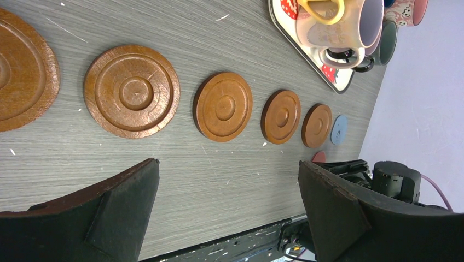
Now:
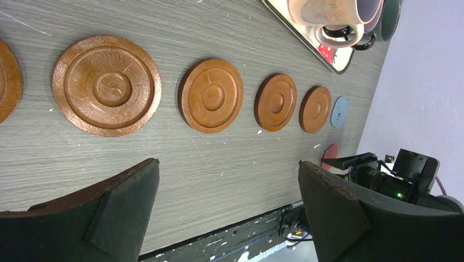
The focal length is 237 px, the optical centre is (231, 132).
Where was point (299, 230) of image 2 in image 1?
[297, 245]
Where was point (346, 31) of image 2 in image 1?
[348, 54]
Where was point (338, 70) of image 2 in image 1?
[339, 90]
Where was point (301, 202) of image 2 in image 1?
[301, 217]
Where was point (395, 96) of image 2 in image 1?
[392, 117]
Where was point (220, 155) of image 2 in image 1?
[227, 164]
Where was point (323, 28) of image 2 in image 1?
[327, 50]
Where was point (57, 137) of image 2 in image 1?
[82, 136]
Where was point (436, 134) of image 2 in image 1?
[431, 155]
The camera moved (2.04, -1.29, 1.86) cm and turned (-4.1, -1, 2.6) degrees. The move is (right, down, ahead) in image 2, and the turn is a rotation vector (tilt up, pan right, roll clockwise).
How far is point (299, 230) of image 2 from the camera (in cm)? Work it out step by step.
Same point in image 1: (297, 245)
Lens distortion: small
With the camera's turn undone = (297, 245) rotated by (4.1, 1, -2.6) degrees = (304, 222)
Parallax in y = 222 - 230 = -8 px, too small to triangulate
Depth ~ 65.2 cm
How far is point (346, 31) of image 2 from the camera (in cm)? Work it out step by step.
Same point in image 1: (348, 54)
Lens distortion: small
With the camera's turn undone = (348, 54) rotated by (4.1, 1, -2.6) degrees = (352, 28)
Parallax in x = 352 - 346 = 6 px, too small to triangulate
Depth ~ 39.8 cm
